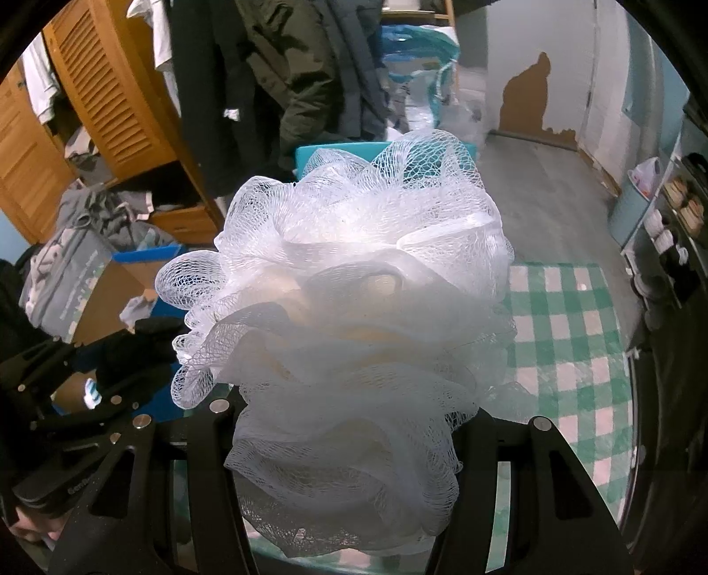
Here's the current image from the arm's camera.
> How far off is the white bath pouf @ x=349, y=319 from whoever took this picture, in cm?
The white bath pouf @ x=349, y=319 sits about 9.1 cm away.
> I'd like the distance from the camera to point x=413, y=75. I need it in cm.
35.7 cm from the camera.
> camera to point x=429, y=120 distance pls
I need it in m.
Its depth is about 0.426 m.
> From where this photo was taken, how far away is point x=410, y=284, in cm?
Depth: 9.4 cm.
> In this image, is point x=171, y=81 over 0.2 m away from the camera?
yes
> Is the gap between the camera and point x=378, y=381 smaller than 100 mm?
yes
